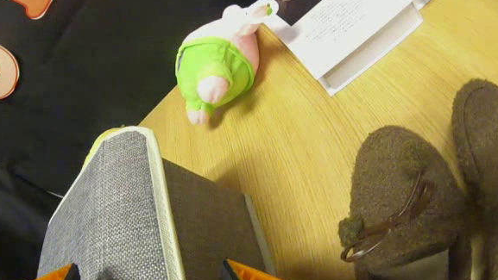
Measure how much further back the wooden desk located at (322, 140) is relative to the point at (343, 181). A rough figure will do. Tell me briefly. Around 4 centimetres, I think.
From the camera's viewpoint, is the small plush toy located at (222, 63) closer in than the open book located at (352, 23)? Nope
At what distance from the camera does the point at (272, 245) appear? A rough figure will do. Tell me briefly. 27 centimetres or so.
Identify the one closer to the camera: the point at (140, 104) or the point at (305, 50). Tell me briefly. The point at (305, 50), I think.
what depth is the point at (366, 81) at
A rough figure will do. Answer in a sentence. I'd estimate 29 centimetres.
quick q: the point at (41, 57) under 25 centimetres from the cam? Nope
